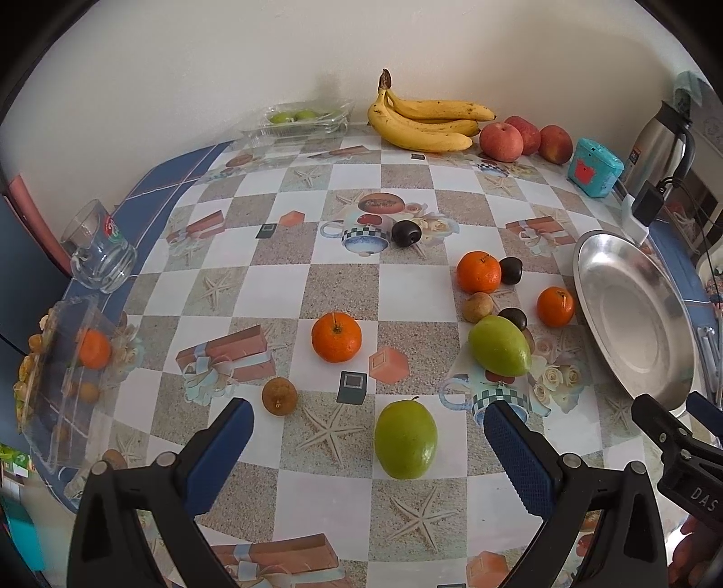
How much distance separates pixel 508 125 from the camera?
31.8 cm

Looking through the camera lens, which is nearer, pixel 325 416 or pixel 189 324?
pixel 325 416

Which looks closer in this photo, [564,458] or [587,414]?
[564,458]

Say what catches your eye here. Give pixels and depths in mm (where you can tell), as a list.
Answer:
- dark plum (514, 318): 197 mm
- glass mug (97, 249)
- clear plastic box (68, 385)

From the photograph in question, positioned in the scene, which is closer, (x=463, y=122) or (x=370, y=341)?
(x=370, y=341)

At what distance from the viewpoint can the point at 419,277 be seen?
24.6 centimetres

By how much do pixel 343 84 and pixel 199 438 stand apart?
562 mm

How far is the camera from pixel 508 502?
0.479ft

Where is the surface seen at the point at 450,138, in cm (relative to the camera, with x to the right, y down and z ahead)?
(12.6, -26.9, 33.9)

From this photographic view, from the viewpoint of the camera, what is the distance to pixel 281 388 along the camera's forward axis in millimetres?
176

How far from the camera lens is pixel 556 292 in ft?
0.651

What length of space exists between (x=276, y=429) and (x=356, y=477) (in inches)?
2.61

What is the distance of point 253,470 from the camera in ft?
0.549

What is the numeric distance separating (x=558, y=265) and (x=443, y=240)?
13.6 cm

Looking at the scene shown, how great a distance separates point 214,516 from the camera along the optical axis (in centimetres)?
14.5

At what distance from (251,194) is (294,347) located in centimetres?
23.6

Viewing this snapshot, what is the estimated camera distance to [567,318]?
19.2cm

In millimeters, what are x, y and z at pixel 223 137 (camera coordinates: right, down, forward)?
(-313, -395, 453)
